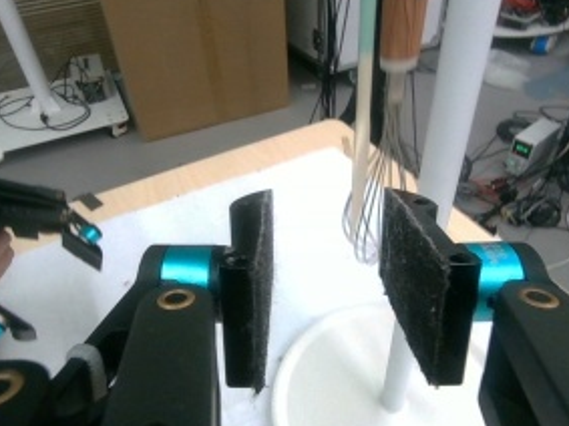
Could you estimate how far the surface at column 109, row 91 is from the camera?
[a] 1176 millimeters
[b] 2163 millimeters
[b]
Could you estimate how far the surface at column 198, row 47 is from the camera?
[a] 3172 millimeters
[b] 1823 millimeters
[b]
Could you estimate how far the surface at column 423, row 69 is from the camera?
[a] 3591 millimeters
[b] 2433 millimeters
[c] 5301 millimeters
[b]
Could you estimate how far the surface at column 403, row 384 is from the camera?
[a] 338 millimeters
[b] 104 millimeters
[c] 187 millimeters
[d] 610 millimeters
[a]
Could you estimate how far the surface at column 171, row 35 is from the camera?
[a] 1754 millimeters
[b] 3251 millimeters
[a]
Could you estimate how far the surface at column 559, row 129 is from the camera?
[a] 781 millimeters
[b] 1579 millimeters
[b]
